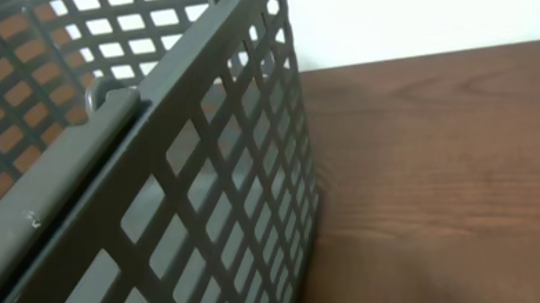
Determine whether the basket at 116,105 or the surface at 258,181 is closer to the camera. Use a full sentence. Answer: Between the surface at 258,181 and the basket at 116,105, the nearer to the camera turns out to be the basket at 116,105.
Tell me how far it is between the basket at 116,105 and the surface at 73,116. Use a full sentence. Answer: The basket at 116,105 and the surface at 73,116 sit about 36.0 cm from each other.
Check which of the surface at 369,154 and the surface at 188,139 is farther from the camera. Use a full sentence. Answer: From the camera's viewpoint, the farther of the surface at 369,154 and the surface at 188,139 is the surface at 369,154.
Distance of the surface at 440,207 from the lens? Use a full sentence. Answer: The z-distance from the camera to the surface at 440,207 is 42.0 cm.
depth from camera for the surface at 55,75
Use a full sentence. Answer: Along the camera's viewing axis, the surface at 55,75 is 45.9 cm out.
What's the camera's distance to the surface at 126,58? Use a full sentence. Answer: The distance between the camera and the surface at 126,58 comes out to 45.8 cm.
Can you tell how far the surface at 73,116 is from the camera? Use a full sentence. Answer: Along the camera's viewing axis, the surface at 73,116 is 47.2 cm out.
